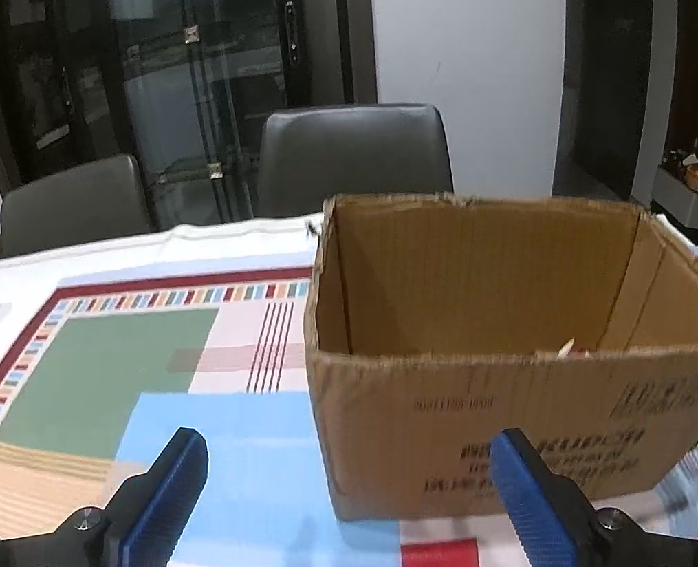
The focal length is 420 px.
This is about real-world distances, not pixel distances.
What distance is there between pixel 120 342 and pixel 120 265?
0.637 feet

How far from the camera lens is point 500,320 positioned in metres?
0.315

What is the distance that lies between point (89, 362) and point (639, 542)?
0.468m

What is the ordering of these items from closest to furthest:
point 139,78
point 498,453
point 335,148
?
point 498,453 < point 335,148 < point 139,78

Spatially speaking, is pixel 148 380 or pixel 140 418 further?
pixel 148 380

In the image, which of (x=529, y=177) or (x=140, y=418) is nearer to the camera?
(x=140, y=418)

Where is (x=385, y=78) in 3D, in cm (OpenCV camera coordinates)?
(10.7, -61.1, 115.4)

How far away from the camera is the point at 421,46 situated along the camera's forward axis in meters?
1.092

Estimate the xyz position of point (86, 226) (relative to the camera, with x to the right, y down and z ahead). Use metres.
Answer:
(-0.494, -0.118, 0.686)

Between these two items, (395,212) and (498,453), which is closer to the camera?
(498,453)

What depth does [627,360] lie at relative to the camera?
142mm

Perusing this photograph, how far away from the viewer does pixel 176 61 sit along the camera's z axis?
1.216 metres

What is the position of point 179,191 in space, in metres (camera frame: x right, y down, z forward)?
(-0.643, -0.360, 1.507)

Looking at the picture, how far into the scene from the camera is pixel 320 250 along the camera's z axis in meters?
0.219

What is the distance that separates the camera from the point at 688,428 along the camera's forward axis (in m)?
0.170

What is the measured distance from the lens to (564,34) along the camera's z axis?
1022 mm

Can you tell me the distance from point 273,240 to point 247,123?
3.164ft

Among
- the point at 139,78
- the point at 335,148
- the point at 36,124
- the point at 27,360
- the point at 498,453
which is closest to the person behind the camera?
the point at 498,453

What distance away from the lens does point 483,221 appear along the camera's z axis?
0.269 meters

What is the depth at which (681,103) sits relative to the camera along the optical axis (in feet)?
5.519

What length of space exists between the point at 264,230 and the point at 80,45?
4.409 ft

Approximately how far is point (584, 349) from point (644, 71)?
8.848ft

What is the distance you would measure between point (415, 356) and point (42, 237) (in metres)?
0.758
